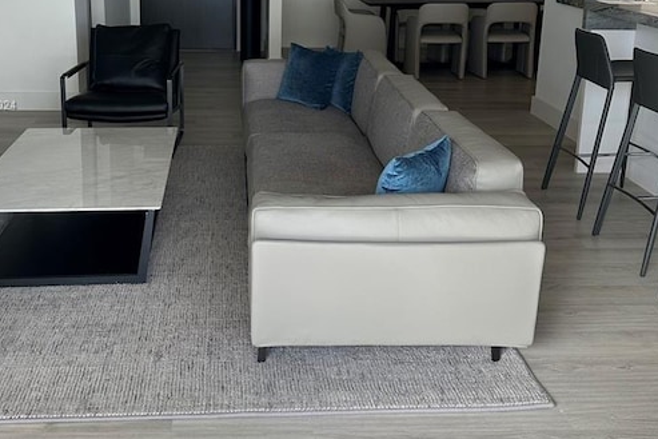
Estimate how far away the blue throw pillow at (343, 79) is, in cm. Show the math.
Opposite edges: (351, 52), (339, 110)
Real size: about 35.8 cm
Size in the image = sqrt((351 - 339)^2 + (110 - 52)^2) = 59 px
Focal length: about 770 px
Distance = focal length * real size / size in the image = 770 * 35.8 / 59 = 467.2 cm
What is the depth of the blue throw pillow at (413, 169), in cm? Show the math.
Opposite edges: (380, 173), (449, 173)
Real size: about 24.0 cm
Size in the image = 449 - 380 = 69 px
Distance = focal length * real size / size in the image = 770 * 24.0 / 69 = 267.8 cm
